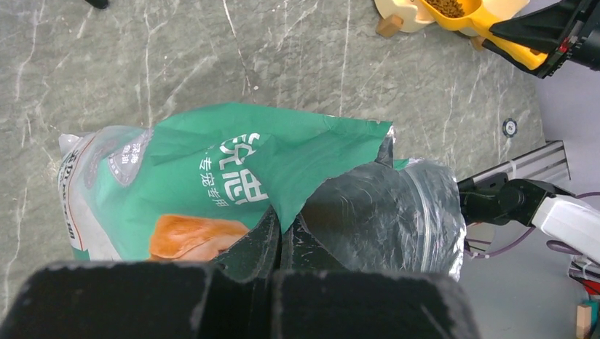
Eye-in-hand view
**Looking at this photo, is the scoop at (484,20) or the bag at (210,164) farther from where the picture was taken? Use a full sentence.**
Out of the scoop at (484,20) and the bag at (210,164), the one further from the camera is the scoop.

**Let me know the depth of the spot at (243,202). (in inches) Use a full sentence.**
The camera is separated from the spot at (243,202) by 6.1 in.

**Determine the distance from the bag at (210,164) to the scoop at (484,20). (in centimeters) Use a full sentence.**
As the crow flies, the bag at (210,164) to the scoop at (484,20) is 45.8 cm.

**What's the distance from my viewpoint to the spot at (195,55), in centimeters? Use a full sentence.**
Relative to the camera, the spot at (195,55) sits at a depth of 43.8 cm.

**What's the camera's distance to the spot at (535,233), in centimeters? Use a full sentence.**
From the viewpoint of this photo, the spot at (535,233) is 67.1 cm away.

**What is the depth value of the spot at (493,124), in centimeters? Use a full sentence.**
The range from the camera to the spot at (493,124) is 62.6 cm.

